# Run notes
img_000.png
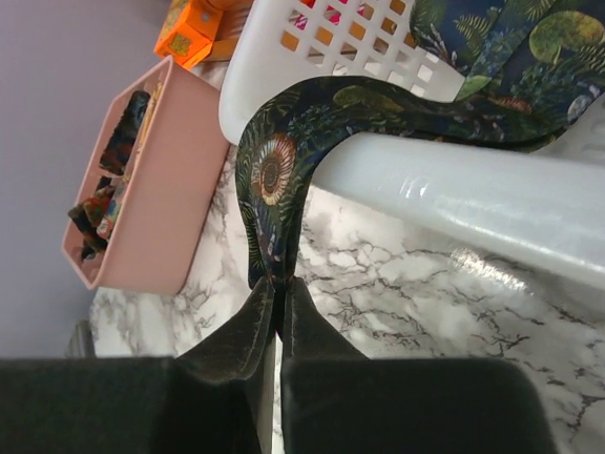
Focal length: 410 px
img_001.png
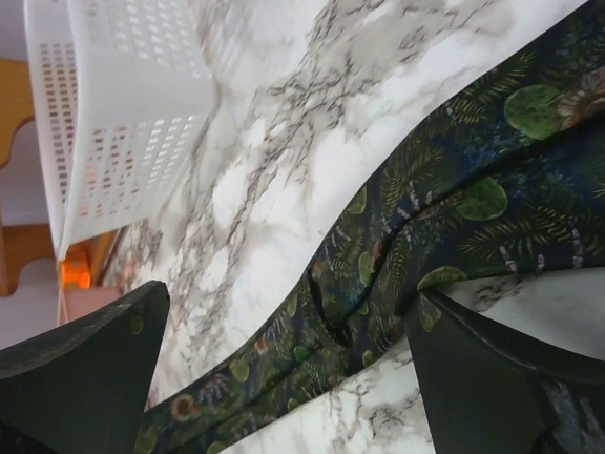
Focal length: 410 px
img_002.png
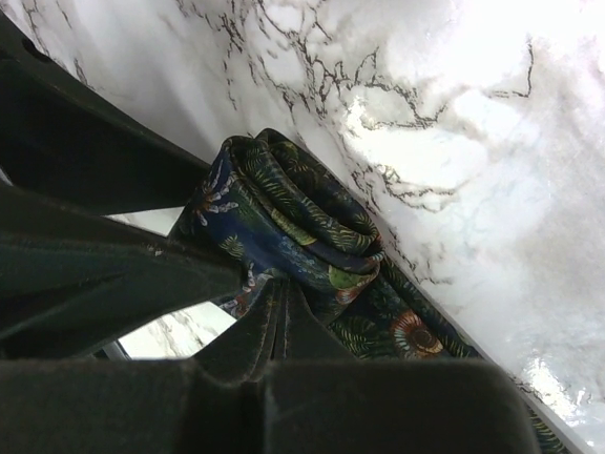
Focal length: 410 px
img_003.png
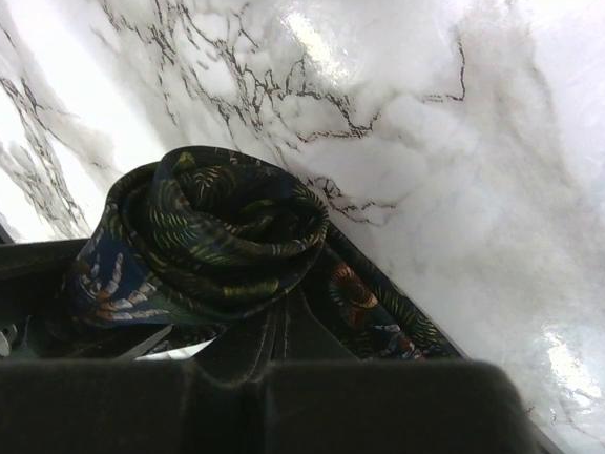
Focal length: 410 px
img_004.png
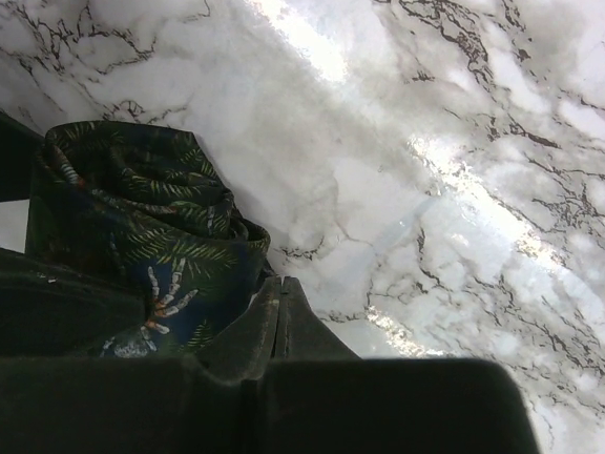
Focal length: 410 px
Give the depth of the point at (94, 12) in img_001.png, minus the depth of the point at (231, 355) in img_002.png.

165 millimetres

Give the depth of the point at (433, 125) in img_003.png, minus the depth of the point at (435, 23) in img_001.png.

-54 millimetres

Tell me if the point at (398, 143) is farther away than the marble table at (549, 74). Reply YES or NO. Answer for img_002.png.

YES

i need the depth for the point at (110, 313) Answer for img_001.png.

110 millimetres

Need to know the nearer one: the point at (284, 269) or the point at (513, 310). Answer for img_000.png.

the point at (284, 269)

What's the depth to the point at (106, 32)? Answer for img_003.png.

157 millimetres

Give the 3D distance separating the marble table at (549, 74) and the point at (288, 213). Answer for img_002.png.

85 millimetres

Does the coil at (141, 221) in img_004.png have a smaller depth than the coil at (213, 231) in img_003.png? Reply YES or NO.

NO

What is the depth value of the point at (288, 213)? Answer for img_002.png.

132 millimetres

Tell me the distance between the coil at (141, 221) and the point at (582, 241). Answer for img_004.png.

167 millimetres

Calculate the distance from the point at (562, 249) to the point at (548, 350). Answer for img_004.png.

47 millimetres

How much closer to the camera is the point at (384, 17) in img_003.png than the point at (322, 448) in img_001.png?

140 millimetres

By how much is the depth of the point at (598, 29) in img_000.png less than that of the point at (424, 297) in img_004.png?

48 millimetres

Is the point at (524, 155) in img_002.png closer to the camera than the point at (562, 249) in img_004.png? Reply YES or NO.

YES

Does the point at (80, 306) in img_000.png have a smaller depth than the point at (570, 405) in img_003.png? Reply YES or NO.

NO

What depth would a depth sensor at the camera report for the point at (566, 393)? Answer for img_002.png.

138 millimetres

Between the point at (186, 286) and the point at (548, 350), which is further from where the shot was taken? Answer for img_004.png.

the point at (548, 350)

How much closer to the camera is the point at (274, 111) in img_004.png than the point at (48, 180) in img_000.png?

484 millimetres

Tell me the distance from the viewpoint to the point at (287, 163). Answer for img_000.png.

109 millimetres

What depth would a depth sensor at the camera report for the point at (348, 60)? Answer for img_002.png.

139 millimetres

